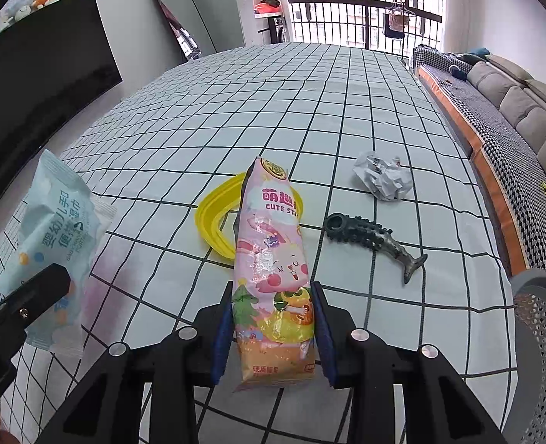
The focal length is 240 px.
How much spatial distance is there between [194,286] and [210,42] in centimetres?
238.5

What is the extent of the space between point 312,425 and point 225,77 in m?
0.603

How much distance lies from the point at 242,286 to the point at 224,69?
0.629 metres

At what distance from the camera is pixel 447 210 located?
0.547 ft

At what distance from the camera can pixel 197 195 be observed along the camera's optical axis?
0.212 m

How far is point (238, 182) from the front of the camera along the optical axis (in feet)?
0.614

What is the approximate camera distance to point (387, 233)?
148mm

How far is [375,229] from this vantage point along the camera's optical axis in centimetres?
15.0

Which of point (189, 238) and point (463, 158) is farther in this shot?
point (463, 158)

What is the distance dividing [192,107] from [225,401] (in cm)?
41.9

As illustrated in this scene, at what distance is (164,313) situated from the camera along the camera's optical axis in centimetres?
14.2

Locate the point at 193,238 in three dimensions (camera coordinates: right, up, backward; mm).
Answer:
(-63, -13, -180)

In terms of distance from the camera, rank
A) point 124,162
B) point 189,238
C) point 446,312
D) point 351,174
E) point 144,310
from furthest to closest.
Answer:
point 124,162
point 351,174
point 189,238
point 144,310
point 446,312

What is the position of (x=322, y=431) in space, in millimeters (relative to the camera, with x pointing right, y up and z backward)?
(27, -111, -87)

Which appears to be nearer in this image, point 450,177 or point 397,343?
point 397,343

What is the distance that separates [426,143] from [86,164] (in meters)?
0.532

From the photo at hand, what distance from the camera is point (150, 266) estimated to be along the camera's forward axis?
16.8 centimetres

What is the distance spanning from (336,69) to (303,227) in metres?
0.444

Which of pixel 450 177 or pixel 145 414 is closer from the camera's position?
pixel 145 414

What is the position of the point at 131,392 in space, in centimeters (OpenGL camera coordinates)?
(-4.5, -5.2, -4.9)

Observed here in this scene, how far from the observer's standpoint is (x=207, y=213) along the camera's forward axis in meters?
0.177

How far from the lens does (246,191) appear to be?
126mm

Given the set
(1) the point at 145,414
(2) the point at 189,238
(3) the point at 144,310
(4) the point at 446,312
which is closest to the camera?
(1) the point at 145,414
